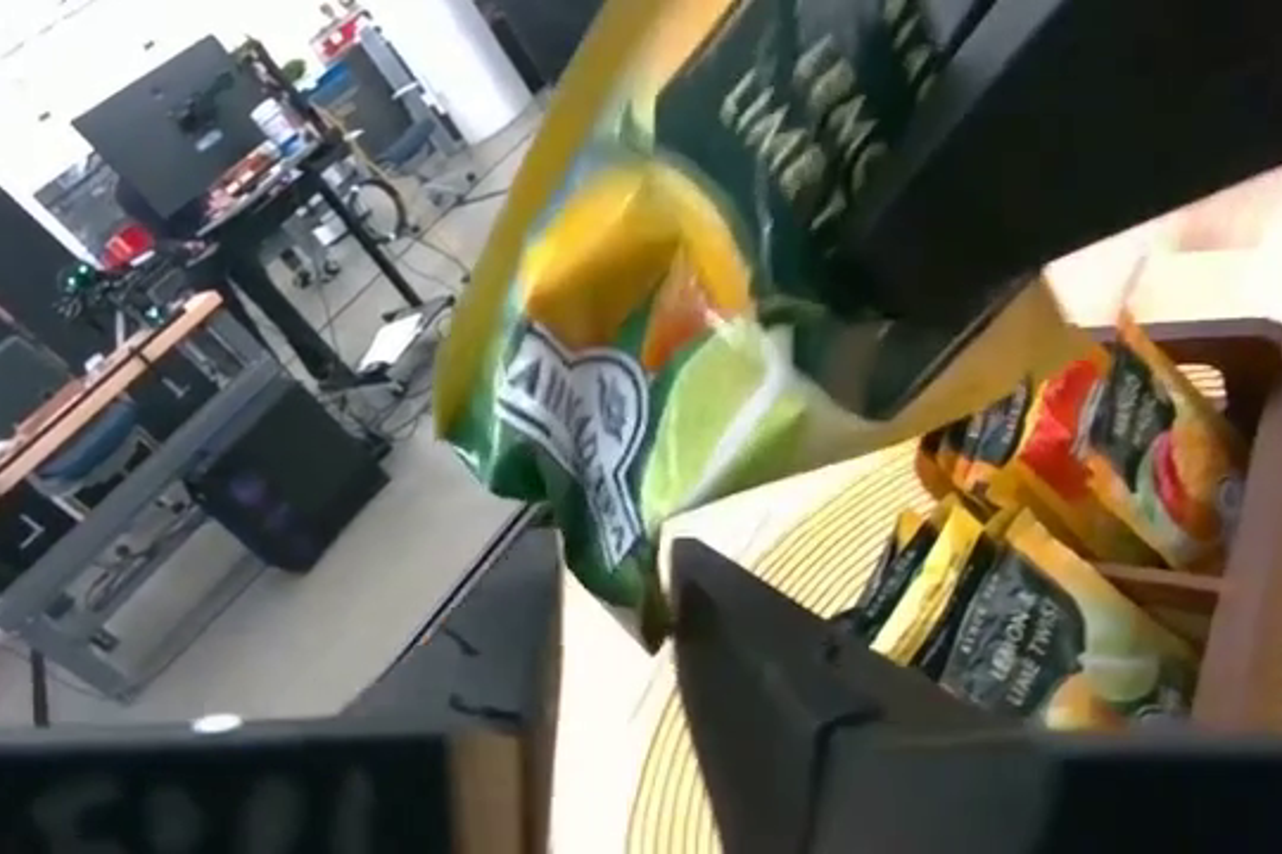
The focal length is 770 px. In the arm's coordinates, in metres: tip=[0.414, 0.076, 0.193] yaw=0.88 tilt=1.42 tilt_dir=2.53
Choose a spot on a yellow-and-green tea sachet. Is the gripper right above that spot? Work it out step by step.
Yellow-and-green tea sachet: pixel (604, 357)
Going straight down, the gripper lands at: (623, 567)
Gap right in the image ≈ 0.012 m, ignoring height (the point only appears left of the landing spot because of the viewpoint)
Gap up in the image ≈ -0.004 m
Image right, in the arm's axes = (cos(yaw), sin(yaw)) = (cos(0.88), sin(0.88)) = (0.637, 0.771)
Image up, in the arm's axes = (-sin(yaw), cos(yaw)) = (-0.771, 0.637)
Move = gap right * image right + gap up * image up = 0.012 * (0.637, 0.771) + (-0.004) * (-0.771, 0.637) = (0.011, 0.007) m
New position = tip + move = (0.414, 0.076) + (0.011, 0.007) = (0.425, 0.083) m
Length of the move = sqrt(0.011^2 + 0.007^2) = 0.013 m
Lined up (within 0.02 m)? 0.013 < 0.02, so yes
